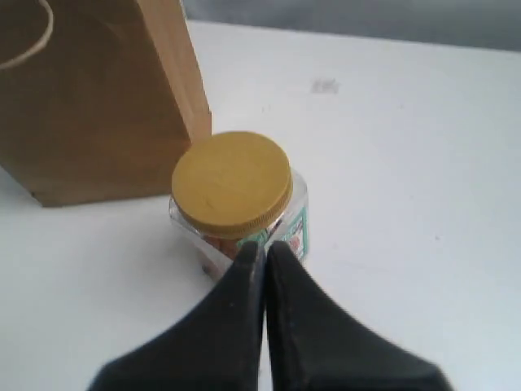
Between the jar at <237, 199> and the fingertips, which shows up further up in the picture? The jar at <237, 199> is further up in the picture.
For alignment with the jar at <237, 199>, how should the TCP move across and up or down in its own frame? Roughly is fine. The sideways and vertical offset from the gripper's axis to the jar at <237, 199> is 0.02 m to the left and 0.04 m down.
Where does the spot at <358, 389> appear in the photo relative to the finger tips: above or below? In the photo, the spot at <358, 389> is below the finger tips.
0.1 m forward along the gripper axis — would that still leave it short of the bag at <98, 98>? Yep.
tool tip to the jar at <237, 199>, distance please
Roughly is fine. About 0.18 m from the jar at <237, 199>.
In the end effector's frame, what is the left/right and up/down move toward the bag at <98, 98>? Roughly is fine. About 0.15 m to the left and 0.01 m up.
